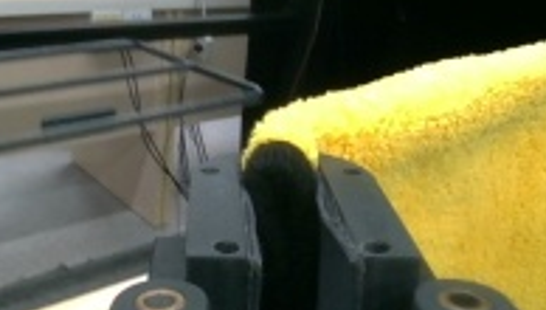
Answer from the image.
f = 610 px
[request] which one closer to camera, the point at (18, 181) or the point at (105, 26)?
[reply] The point at (105, 26)
[request] Estimate the true distance between the point at (356, 43) and the point at (66, 190). (Unit: centimetres) A rough figure will do.
[reply] Approx. 108 centimetres
[request] The point at (364, 63) or the point at (66, 190), farther from camera?
[reply] The point at (66, 190)
[request] Estimate depth: the point at (356, 43). (Unit: centimetres) A rough figure will do.
[reply] Approx. 159 centimetres
[request] Distance of the point at (161, 97) from the lens in centimetres? A rough figure will do.
[reply] Approx. 170 centimetres
[request] Tell me how far into the scene the point at (170, 83) sits, measured from the camera. (Unit: centimetres) A rough figure will do.
[reply] Approx. 170 centimetres
[request] Tell me the distance between the point at (105, 26) and the point at (170, 83). (Unit: centimetres) A rough figure will do.
[reply] Approx. 54 centimetres
